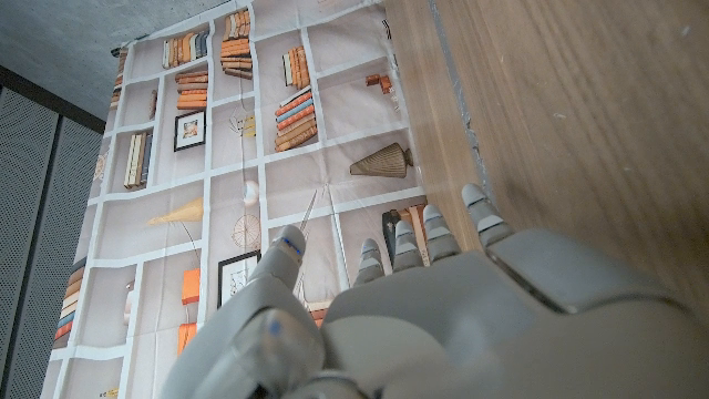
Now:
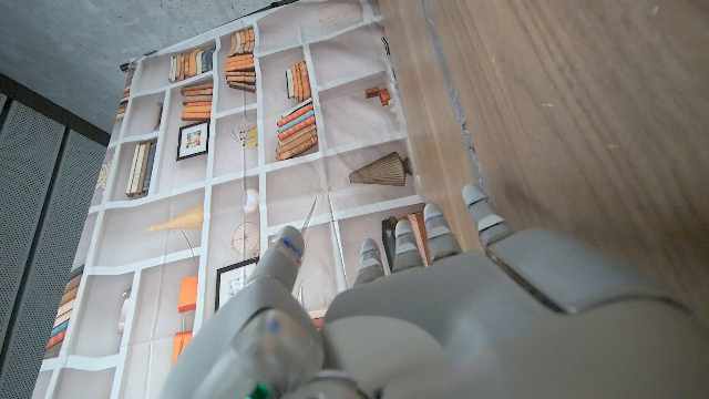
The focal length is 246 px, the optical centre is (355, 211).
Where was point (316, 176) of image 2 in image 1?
[316, 168]
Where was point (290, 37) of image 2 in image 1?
[287, 19]
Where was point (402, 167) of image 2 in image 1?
[403, 159]
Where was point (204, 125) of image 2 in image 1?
[201, 114]
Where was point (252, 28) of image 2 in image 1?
[246, 10]
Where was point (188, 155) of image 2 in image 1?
[185, 146]
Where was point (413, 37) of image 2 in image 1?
[416, 23]
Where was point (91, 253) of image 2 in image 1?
[92, 245]
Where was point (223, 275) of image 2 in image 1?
[225, 267]
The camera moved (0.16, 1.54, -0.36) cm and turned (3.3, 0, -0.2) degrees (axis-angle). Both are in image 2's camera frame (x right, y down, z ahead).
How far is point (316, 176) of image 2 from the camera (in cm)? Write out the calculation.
In image 1: (316, 168)
Lens distortion: small
Corrected for the turn = (316, 168) rotated by (-3.3, 0, 0.2) degrees = (316, 182)
Parallax in y = 182 - 176 = 6 px, too small to triangulate
Estimated depth: about 54.1 cm
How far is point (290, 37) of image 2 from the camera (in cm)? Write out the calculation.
In image 1: (287, 19)
Lens distortion: small, but non-square pixels can throw off triangulation
Estimated depth: about 71.3 cm
